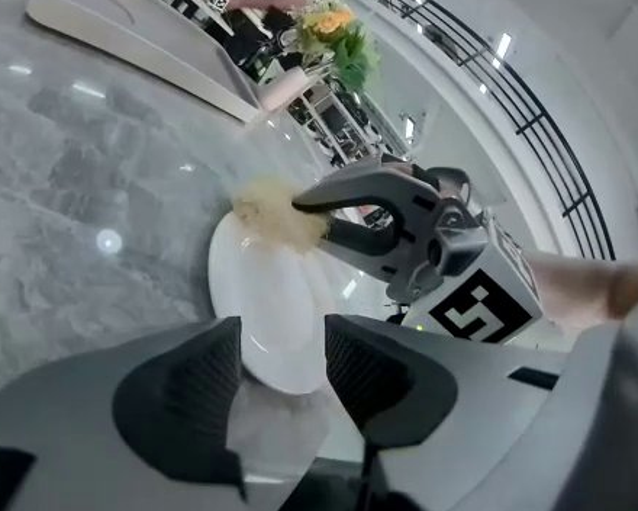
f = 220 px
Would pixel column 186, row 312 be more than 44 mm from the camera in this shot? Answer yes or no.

yes

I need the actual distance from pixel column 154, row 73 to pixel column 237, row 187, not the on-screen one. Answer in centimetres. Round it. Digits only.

14

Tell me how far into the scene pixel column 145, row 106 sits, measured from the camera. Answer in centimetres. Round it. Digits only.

11

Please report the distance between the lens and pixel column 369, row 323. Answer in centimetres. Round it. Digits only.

9

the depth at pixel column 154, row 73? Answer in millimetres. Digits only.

122

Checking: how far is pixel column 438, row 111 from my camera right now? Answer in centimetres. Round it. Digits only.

278

